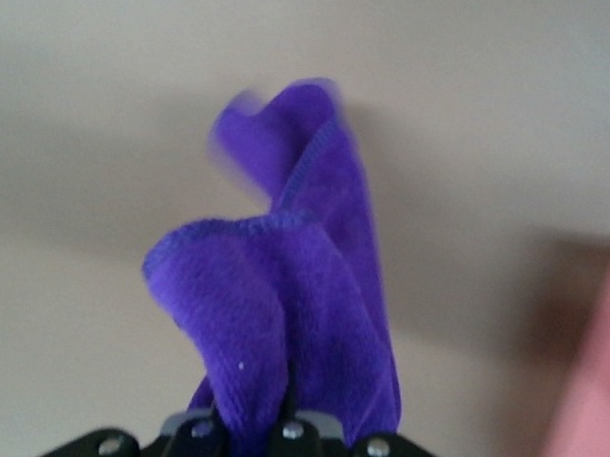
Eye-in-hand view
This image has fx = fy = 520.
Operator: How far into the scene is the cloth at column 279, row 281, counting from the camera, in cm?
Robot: ~13.6 centimeters
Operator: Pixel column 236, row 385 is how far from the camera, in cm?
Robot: ~11.5 centimeters
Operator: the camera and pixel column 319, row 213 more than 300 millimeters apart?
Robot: No
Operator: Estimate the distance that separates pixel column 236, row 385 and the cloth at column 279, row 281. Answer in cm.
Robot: ~3.1 centimeters
